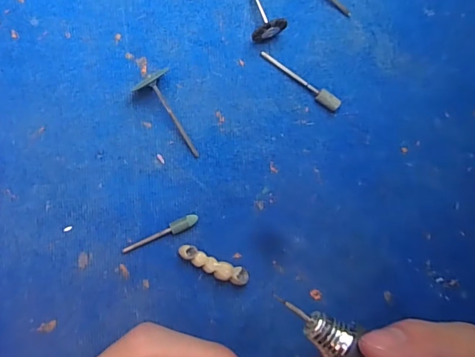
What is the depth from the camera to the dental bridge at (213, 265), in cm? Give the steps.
Edge pixels: (177, 250), (248, 280)
True size across the view: about 3.9 cm
Size in the image = sqrt((248 - 177)^2 + (280 - 250)^2) = 77 px
Focal length: about 420 px
Distance from the camera = focal length * true size / size in the image = 420 * 3.9 / 77 = 21.3 cm
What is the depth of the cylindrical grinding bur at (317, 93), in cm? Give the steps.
Edge pixels: (261, 51), (339, 108)
True size across the view: about 5.1 cm
Size in the image = sqrt((339 - 261)^2 + (108 - 51)^2) = 97 px
Distance from the camera = focal length * true size / size in the image = 420 * 5.1 / 97 = 22.1 cm
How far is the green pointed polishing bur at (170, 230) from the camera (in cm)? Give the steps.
Edge pixels: (122, 252), (198, 217)
True size across the view: about 4.3 cm
Size in the image = sqrt((198 - 122)^2 + (252 - 217)^2) = 84 px
Distance from the camera = focal length * true size / size in the image = 420 * 4.3 / 84 = 21.5 cm
